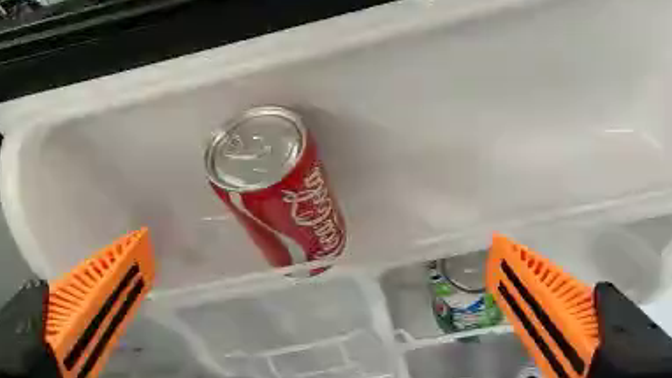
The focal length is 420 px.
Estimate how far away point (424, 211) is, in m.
0.269
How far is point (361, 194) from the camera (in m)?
0.282
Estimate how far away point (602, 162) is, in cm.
26.7
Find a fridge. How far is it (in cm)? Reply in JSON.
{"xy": [562, 53], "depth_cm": 22.6}
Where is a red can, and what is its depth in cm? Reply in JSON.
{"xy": [268, 176], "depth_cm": 19.8}
